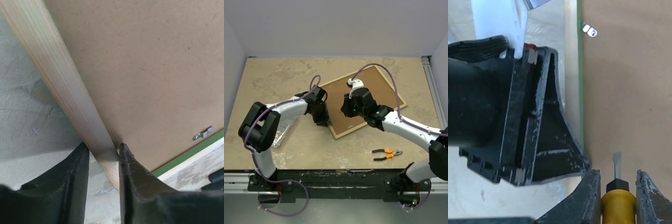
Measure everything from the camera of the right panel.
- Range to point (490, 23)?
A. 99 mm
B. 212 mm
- B
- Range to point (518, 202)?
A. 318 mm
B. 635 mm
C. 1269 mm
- A
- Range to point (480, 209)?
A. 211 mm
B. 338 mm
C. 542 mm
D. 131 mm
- B
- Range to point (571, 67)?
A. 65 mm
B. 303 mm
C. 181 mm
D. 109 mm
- B
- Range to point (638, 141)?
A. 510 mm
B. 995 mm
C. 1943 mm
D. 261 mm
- D
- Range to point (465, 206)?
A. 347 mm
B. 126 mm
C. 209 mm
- A
